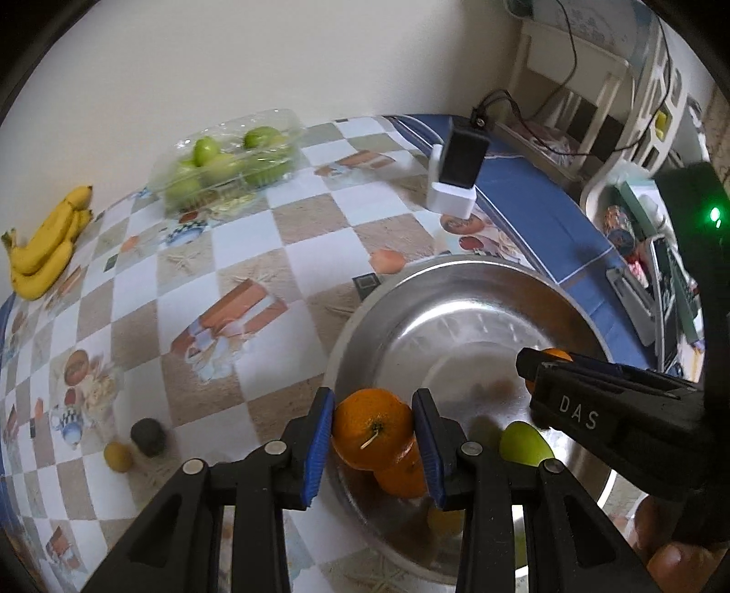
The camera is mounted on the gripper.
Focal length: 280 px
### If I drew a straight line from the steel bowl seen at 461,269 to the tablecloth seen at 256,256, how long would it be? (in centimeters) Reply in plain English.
Estimated: 17.5 centimeters.

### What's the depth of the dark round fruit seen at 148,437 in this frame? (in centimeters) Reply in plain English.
I'd say 13.7 centimeters.

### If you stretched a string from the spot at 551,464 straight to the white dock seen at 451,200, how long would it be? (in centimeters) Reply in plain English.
Just about 25.9 centimeters.

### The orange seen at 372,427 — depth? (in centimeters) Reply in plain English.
Close to 10.3 centimeters.

